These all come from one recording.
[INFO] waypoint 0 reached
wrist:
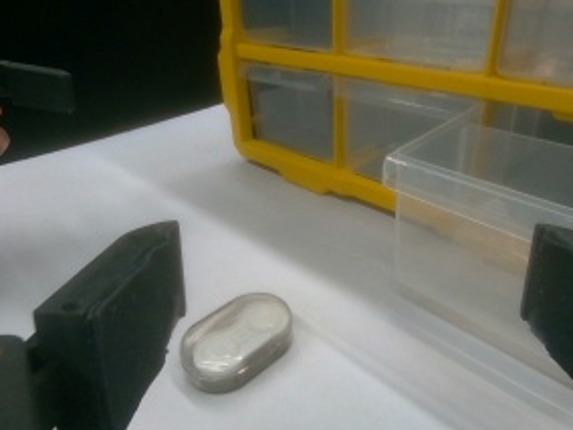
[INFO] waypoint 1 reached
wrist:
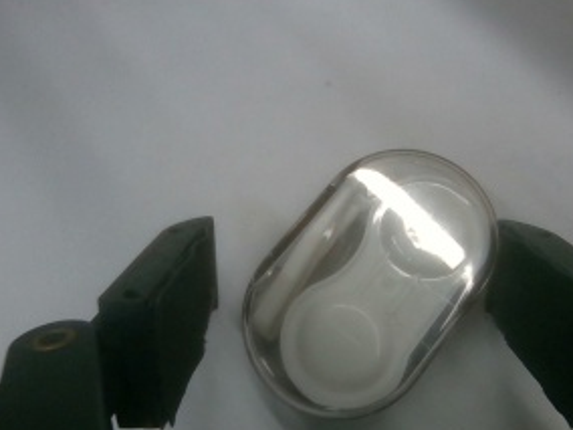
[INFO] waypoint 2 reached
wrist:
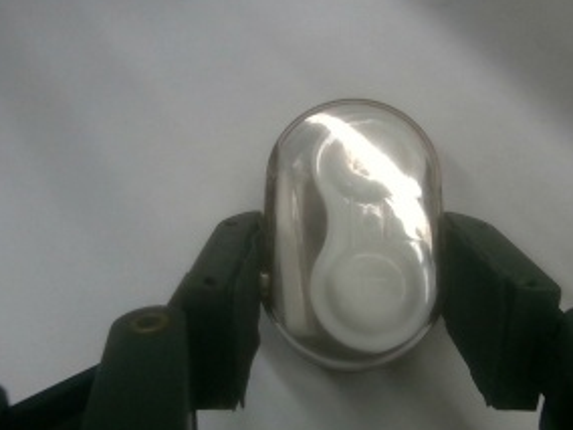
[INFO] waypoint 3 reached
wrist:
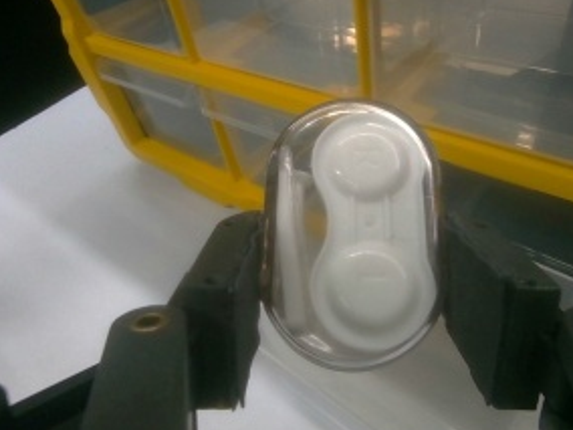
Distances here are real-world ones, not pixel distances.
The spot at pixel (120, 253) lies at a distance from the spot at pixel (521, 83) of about 29 centimeters.
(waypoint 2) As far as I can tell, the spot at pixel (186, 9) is 16 centimeters from the camera.
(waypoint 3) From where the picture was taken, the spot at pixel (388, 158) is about 9 centimeters away.
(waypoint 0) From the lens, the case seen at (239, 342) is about 23 centimeters away.
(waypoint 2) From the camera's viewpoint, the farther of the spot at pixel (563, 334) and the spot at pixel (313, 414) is the spot at pixel (313, 414).
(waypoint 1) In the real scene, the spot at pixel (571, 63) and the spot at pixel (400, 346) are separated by 10 centimeters, point to point.
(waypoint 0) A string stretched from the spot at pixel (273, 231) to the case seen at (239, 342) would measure 13 centimeters.
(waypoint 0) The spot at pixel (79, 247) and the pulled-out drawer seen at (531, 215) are 32 centimeters apart.
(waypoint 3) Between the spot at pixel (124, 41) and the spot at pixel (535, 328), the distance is 32 centimeters.
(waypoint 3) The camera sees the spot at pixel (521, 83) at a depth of 15 centimeters.
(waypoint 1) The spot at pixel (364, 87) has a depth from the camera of 13 centimeters.
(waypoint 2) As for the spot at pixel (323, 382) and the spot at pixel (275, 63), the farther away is the spot at pixel (275, 63).
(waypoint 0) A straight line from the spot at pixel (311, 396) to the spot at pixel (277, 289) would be 8 centimeters long.
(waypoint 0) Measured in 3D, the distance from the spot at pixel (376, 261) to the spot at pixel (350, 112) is 12 centimeters.
